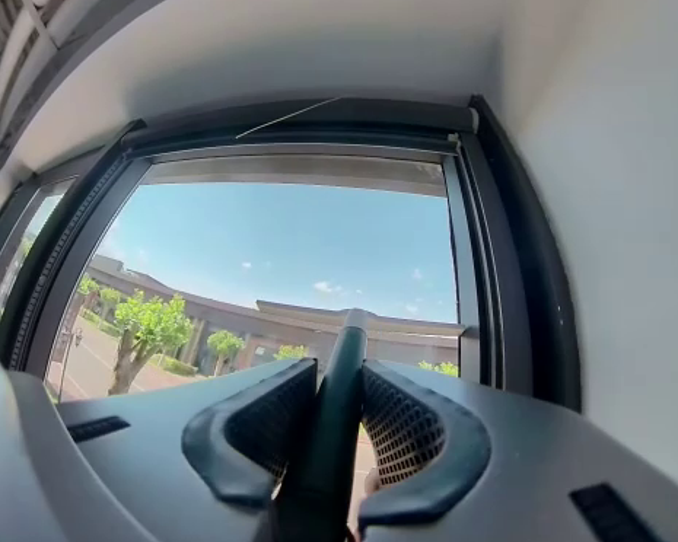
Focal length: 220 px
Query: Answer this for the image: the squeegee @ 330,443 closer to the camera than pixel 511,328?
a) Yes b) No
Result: a)
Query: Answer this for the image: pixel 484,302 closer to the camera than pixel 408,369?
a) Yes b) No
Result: b)
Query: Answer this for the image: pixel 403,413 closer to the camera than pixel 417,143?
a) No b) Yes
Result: b)
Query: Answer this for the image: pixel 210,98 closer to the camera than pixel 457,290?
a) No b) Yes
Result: a)
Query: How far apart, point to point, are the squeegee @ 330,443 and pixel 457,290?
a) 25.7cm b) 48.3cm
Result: a)
